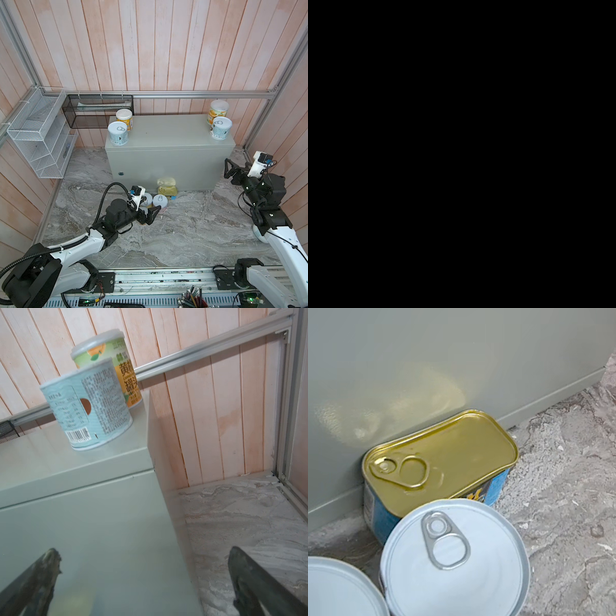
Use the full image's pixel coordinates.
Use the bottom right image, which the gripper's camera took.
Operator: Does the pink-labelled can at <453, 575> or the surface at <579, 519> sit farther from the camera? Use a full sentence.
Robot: Out of the pink-labelled can at <453, 575> and the surface at <579, 519>, the one further from the camera is the surface at <579, 519>.
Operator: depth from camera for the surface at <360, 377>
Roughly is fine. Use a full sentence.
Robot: The surface at <360, 377> is at a depth of 0.21 metres.
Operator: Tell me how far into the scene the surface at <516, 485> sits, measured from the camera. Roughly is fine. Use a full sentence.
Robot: The estimated depth of the surface at <516, 485> from the camera is 0.33 metres.
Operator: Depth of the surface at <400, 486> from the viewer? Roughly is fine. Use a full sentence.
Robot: The camera is separated from the surface at <400, 486> by 0.25 metres.
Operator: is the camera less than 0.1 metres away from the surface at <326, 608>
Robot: No
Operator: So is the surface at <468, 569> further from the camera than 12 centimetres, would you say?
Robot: Yes
